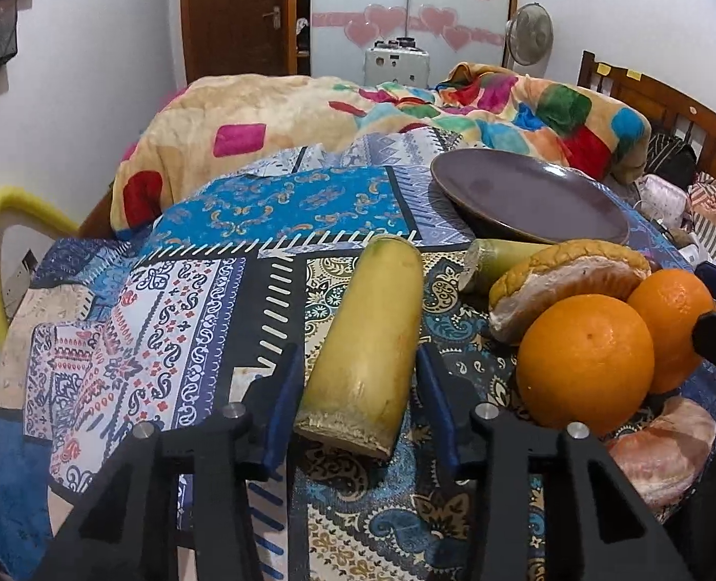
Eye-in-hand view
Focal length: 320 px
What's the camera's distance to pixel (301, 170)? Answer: 424 mm
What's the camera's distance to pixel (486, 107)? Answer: 784 mm
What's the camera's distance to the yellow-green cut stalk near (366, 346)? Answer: 110 mm
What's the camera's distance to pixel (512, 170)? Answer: 291 mm
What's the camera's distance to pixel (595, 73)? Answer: 974 mm
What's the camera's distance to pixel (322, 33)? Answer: 1440 mm
